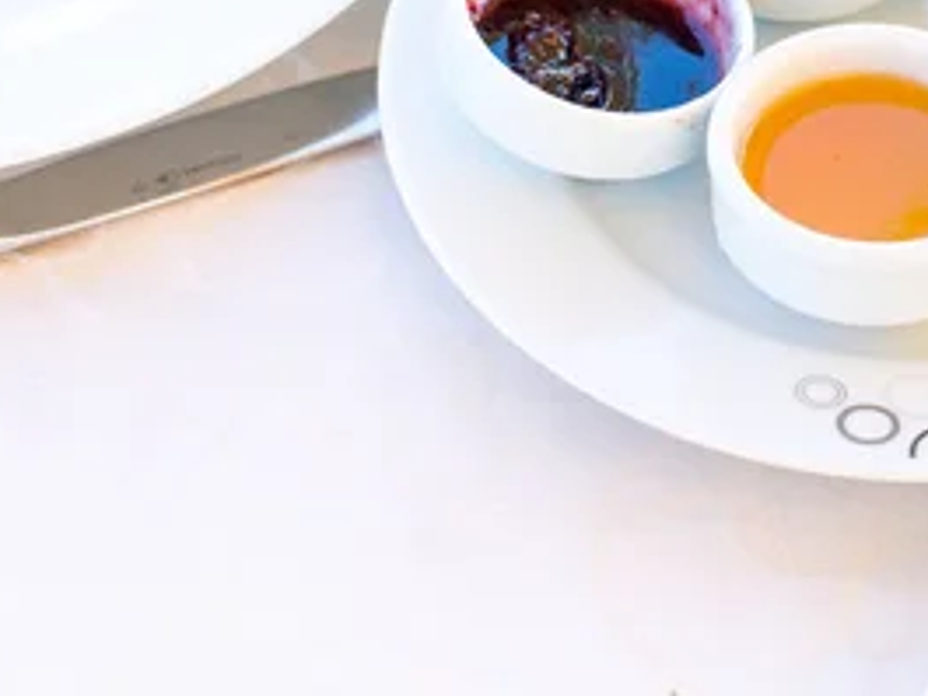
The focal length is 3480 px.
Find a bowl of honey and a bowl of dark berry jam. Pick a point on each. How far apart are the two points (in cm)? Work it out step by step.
Bowl of honey: pixel (873, 173), depth ≈ 66.8 cm
Bowl of dark berry jam: pixel (593, 40), depth ≈ 69.1 cm
Offset in the image plane ≈ 6.1 cm
Depth offset = 69.1 - 66.8 = 2.3 cm
Distance = √(offset in the image plane² + depth offset²) = √(6.1² + 2.3²) = 6.5 cm
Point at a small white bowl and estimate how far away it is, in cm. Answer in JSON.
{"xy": [870, 264], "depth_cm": 63.7}
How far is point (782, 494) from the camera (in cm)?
65.2
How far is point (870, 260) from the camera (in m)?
0.637
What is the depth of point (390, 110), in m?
0.688
